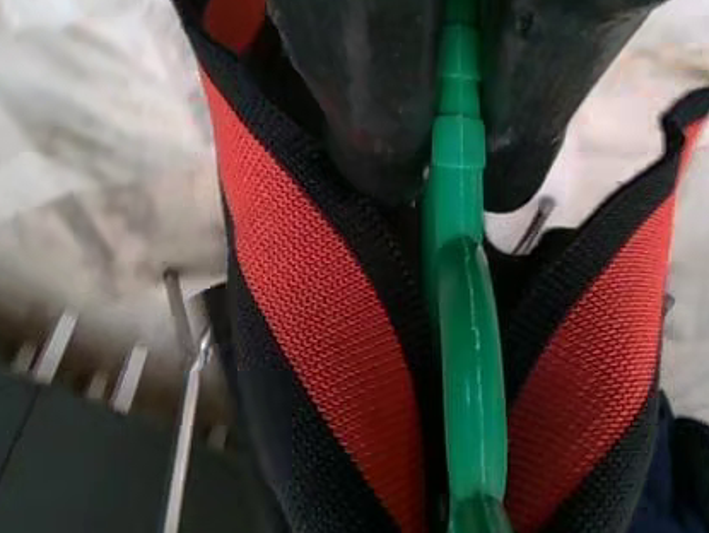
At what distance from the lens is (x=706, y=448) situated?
2.293ft

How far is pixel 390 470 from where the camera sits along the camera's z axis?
0.268 ft

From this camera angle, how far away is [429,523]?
78 millimetres

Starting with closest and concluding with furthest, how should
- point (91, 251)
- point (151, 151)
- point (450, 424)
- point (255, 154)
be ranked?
point (450, 424) → point (255, 154) → point (151, 151) → point (91, 251)

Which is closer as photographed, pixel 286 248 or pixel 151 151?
pixel 286 248

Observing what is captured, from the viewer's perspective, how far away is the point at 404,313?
0.269 feet

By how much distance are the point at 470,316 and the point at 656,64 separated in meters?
0.97

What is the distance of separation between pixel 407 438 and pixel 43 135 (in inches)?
47.42

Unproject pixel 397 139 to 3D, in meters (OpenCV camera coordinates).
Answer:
(0.005, -0.015, 0.080)

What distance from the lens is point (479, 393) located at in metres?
0.07

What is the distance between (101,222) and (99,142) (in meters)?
0.22

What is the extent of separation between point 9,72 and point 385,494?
3.732 feet

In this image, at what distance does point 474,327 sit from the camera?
0.07 m

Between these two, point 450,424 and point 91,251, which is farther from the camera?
point 91,251

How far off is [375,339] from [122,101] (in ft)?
3.54

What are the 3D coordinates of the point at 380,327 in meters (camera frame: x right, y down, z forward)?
(0.003, 0.007, 0.082)

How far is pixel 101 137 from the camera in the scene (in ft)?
3.72

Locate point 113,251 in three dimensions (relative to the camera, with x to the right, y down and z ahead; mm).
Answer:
(-478, -29, 1389)

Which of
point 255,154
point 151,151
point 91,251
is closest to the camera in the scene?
point 255,154

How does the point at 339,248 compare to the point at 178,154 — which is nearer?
the point at 339,248

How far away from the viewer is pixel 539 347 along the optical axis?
0.09 m

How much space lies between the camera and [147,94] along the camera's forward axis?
3.448 feet

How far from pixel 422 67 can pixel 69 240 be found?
1.42 metres
